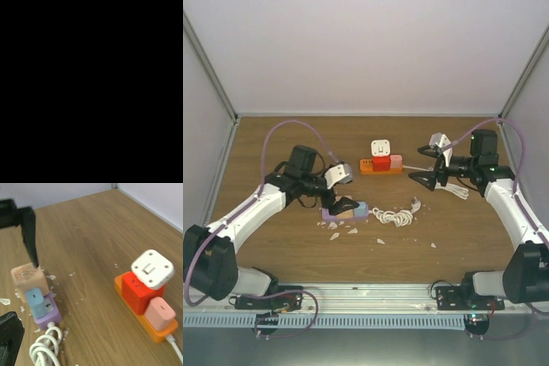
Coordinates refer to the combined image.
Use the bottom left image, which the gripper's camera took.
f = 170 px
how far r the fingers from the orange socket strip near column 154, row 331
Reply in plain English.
Distance from the fingertips to the orange socket strip near column 154, row 331: 25.0 centimetres.
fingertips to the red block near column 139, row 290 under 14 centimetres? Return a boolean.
False
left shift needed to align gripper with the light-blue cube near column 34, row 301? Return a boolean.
True
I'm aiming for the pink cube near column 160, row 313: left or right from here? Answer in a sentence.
Horizontally, the pink cube near column 160, row 313 is offset from the gripper to the right.
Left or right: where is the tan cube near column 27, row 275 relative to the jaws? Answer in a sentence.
Relative to my fingers, the tan cube near column 27, row 275 is on my left.
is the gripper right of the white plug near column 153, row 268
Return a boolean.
False
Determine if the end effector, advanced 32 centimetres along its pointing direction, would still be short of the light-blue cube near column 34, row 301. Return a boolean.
False
